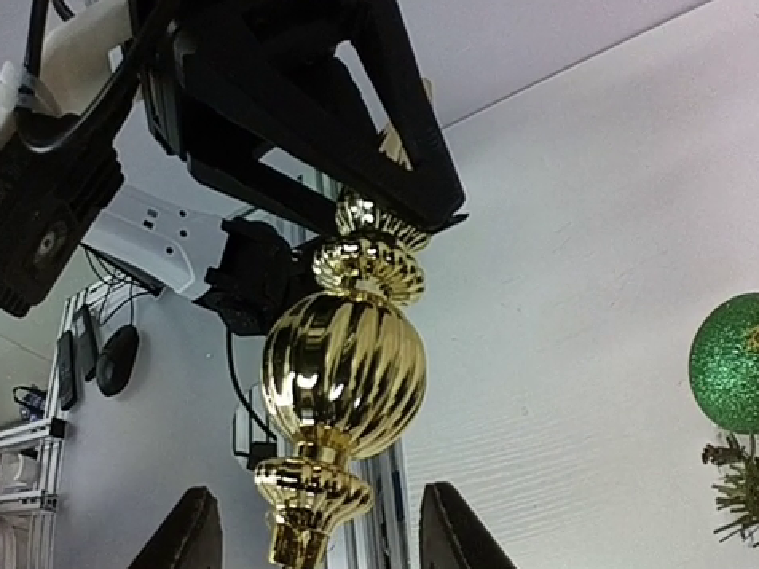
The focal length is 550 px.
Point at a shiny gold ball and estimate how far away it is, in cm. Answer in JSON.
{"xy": [343, 376], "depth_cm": 11.1}
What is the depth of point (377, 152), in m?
0.137
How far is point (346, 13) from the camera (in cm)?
14.8
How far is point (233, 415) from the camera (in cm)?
56.6
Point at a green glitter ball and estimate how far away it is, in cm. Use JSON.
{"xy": [751, 384], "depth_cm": 20.2}
